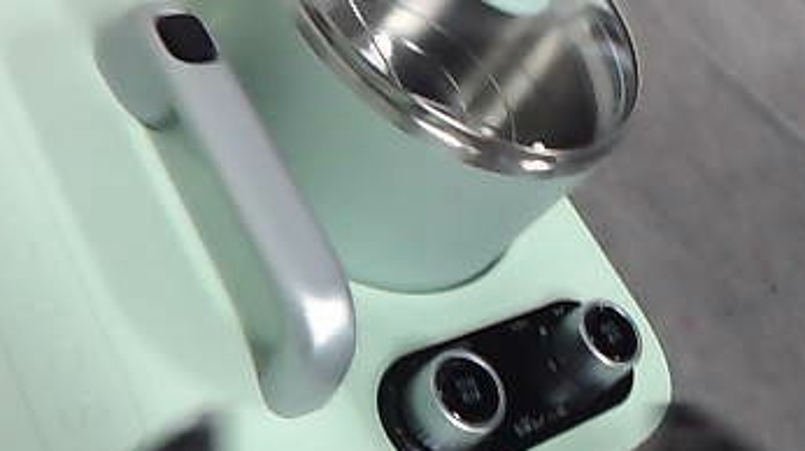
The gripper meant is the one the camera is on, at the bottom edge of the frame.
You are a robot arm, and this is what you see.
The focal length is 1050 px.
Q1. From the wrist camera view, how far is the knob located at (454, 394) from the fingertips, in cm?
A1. About 25.4 cm from the knob located at (454, 394).

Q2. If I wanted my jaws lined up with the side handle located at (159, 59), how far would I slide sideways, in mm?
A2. It's 90 mm to the left.

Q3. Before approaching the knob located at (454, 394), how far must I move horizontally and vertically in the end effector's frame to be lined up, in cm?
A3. It's 0.3 cm to the right and 12.8 cm down.

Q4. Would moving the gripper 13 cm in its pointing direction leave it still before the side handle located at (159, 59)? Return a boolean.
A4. true

